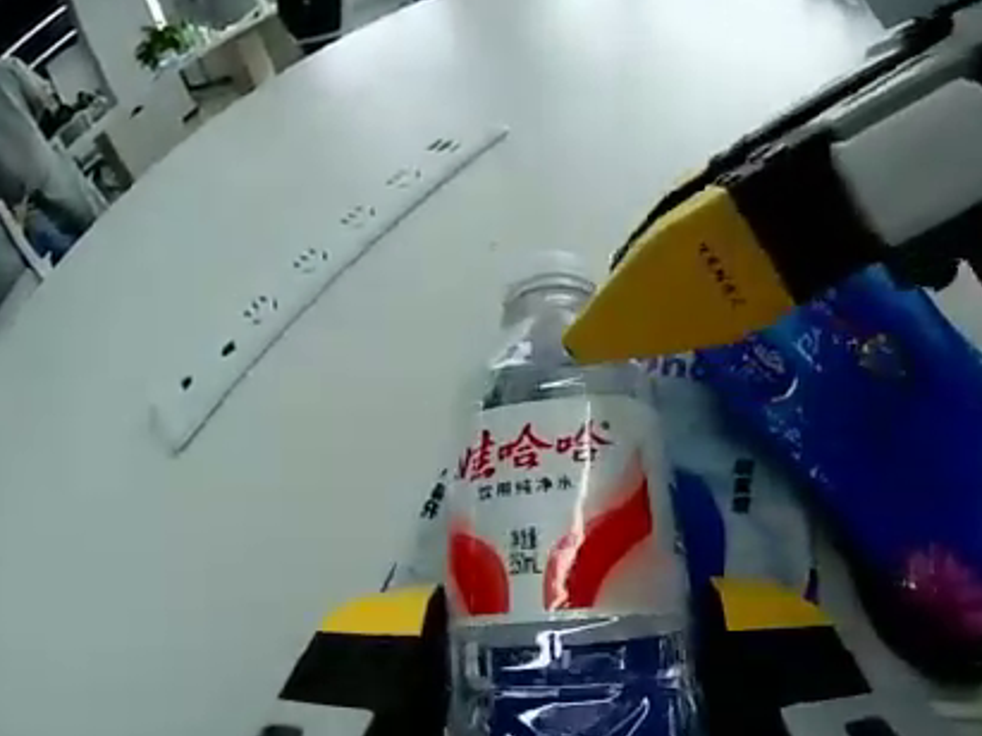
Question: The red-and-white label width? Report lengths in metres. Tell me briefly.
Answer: I'd put it at 0.05 m.

